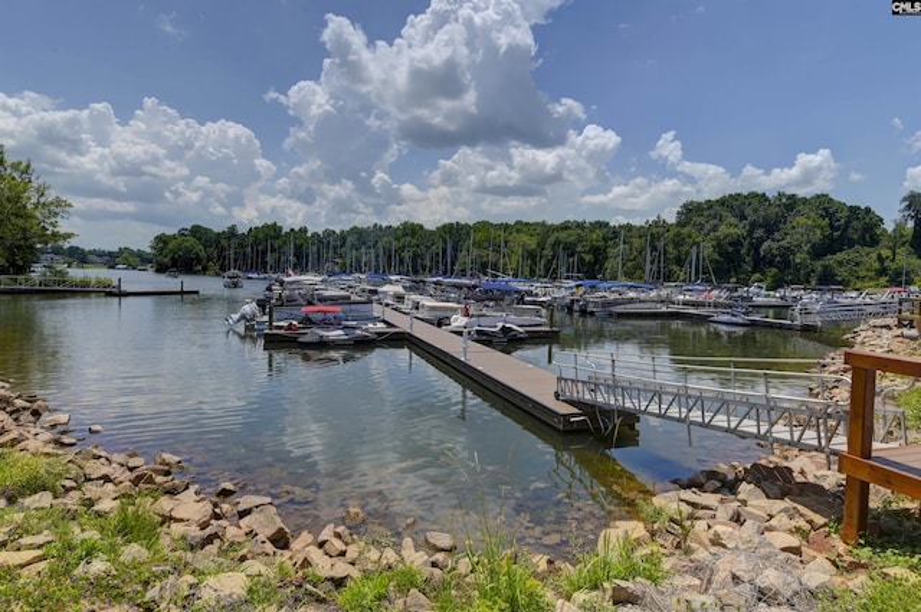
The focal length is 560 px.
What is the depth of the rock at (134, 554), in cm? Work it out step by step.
Edge pixels: (119, 558), (149, 555)
Actual span ~ 37.6 cm
Span in the image = sqrt((149 - 119)**2 + (558 - 555)**2) = 30 px
Distance from the camera = focal length * actual span / span in the image = 560 * 37.6 / 30 = 701.9 cm
